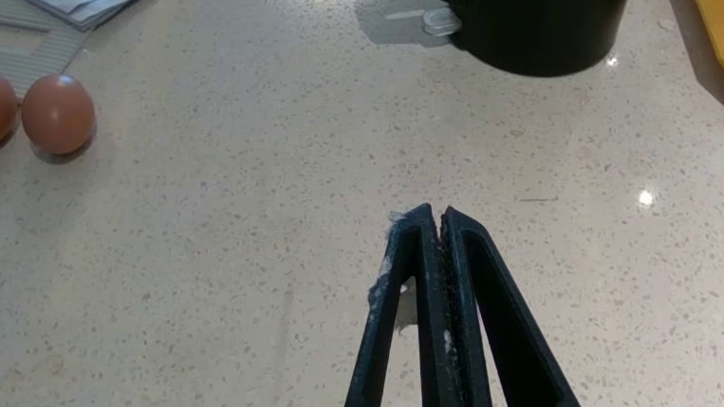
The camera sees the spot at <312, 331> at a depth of 354 mm.
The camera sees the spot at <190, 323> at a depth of 361 mm.
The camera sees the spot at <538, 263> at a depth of 378 mm.
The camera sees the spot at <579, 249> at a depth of 384 mm.
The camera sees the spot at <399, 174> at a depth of 426 mm.
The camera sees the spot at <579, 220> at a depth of 398 mm.
